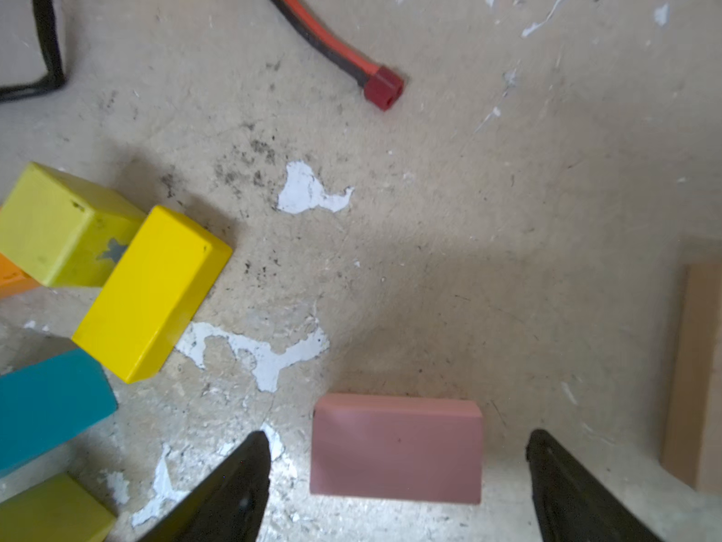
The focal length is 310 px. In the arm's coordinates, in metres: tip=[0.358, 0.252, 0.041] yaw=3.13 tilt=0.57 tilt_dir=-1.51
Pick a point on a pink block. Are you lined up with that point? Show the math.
Pink block: at (394, 447)
Spot straight below the gripper: (396, 433)
Offset right in the picture: about -0.001 m
Offset up in the picture: about -0.004 m
Picture right, in the arm's axes = (cos(yaw), sin(yaw)) = (cos(3.13), sin(3.13)) = (-1.000, 0.012)
Picture up, in the arm's axes = (-sin(yaw), cos(yaw)) = (-0.012, -1.000)
Move = offset right * picture right + offset up * picture up = -0.001 * (-1.000, 0.012) + (-0.004) * (-0.012, -1.000) = (0.001, 0.004) m
Goal = tip + move = (0.358, 0.252) + (0.001, 0.004) = (0.359, 0.256) m
Distance to move = sqrt(0.001^2 + 0.004^2) = 0.004 m
Lined up (within 0.02 m)? 0.004 < 0.02, so yes
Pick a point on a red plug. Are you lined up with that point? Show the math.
Red plug: at (385, 86)
Spot straight below the gripper: (396, 433)
Offset right in the picture: about -0.003 m
Offset up in the picture: about 0.122 m
Picture right, in the arm's axes = (cos(yaw), sin(yaw)) = (cos(3.13), sin(3.13)) = (-1.000, 0.012)
Picture up, in the arm's axes = (-sin(yaw), cos(yaw)) = (-0.012, -1.000)
Move = offset right * picture right + offset up * picture up = -0.003 * (-1.000, 0.012) + 0.122 * (-0.012, -1.000) = (0.002, -0.122) m
Goal = tip + move = (0.358, 0.252) + (0.002, -0.122) = (0.360, 0.130) m
Distance to move = sqrt(0.002^2 + (-0.122)^2) = 0.122 m
Lined up (within 0.02 m)? 0.122 >= 0.02, so no
